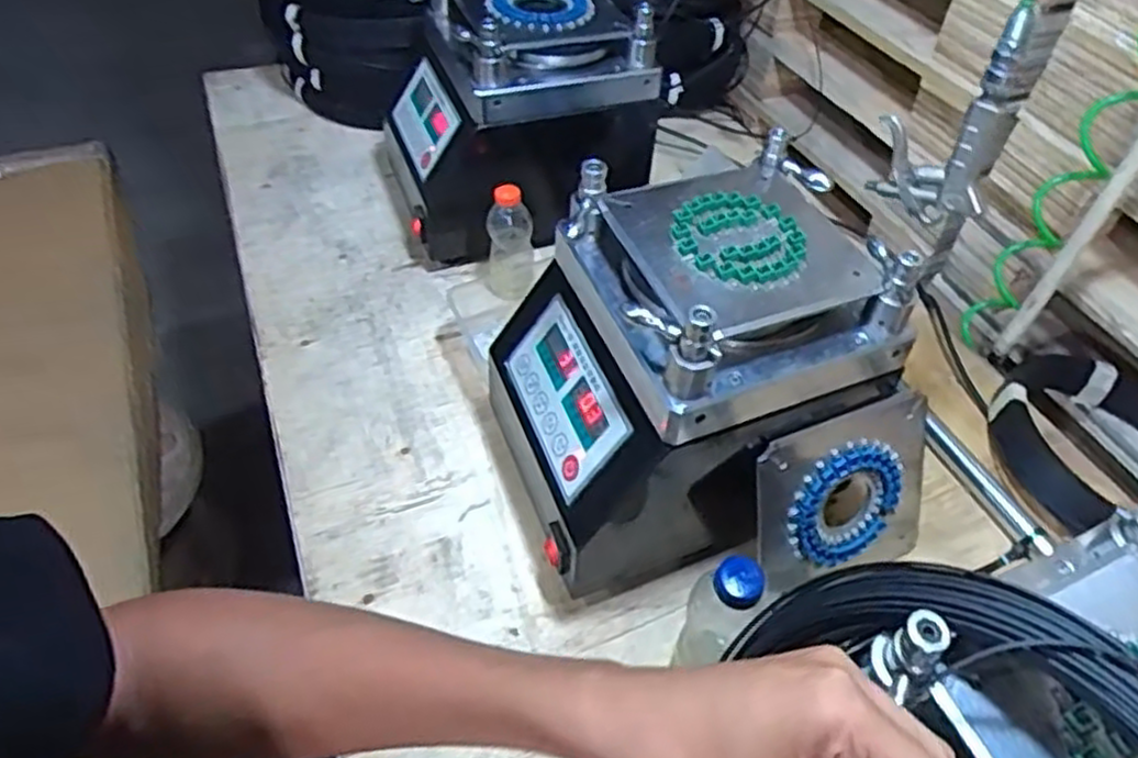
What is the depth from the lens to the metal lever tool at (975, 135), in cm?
60.0
